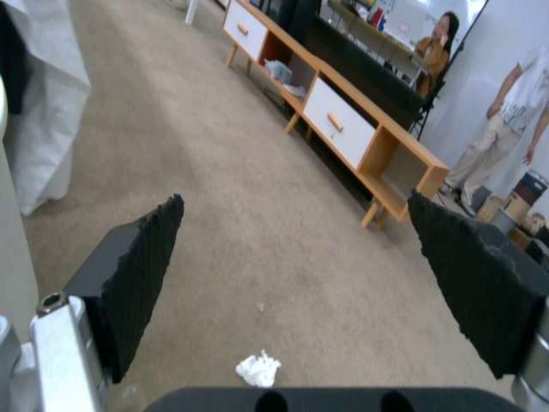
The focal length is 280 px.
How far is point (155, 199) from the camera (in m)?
0.84
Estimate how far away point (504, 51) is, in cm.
326.7
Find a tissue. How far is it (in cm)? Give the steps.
Position in the image: (258, 369)
Edges: (245, 359), (274, 380)
Apparent size = √((274 − 245)² + (380 − 359)²) = 36 px
Physical size ≈ 7.5 cm
Distance from the camera = focal length × physical size ÷ apparent size = 280 × 7.5 ÷ 36 = 58.3 cm
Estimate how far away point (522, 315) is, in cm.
7.6
